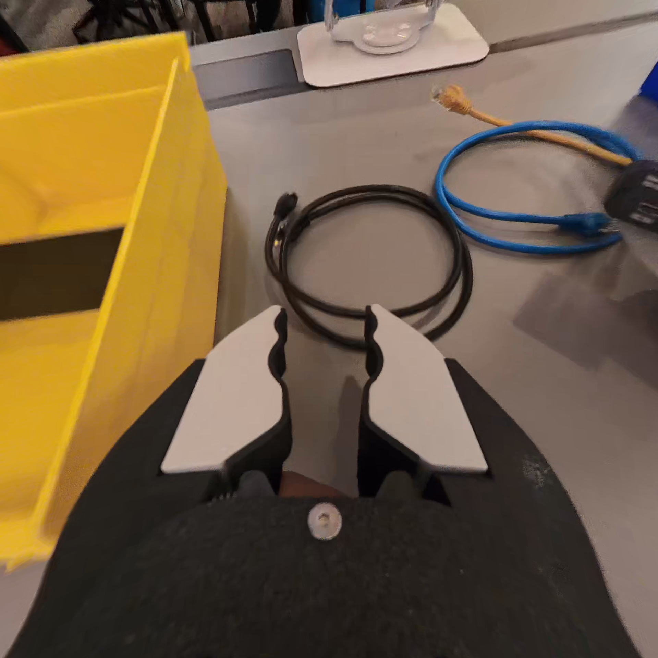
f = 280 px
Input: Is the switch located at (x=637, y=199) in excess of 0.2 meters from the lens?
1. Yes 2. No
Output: 2.
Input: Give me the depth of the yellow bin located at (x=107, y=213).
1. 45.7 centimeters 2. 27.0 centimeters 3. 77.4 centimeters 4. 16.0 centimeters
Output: 2.
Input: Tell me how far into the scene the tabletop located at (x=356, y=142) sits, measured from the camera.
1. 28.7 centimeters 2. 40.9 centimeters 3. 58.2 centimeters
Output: 1.
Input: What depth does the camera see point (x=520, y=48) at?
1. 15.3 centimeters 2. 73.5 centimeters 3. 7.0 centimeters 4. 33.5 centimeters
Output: 4.
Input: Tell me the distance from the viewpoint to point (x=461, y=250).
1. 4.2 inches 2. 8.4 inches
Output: 2.
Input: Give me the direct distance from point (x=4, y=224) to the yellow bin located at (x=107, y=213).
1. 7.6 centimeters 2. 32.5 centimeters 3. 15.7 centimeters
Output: 1.
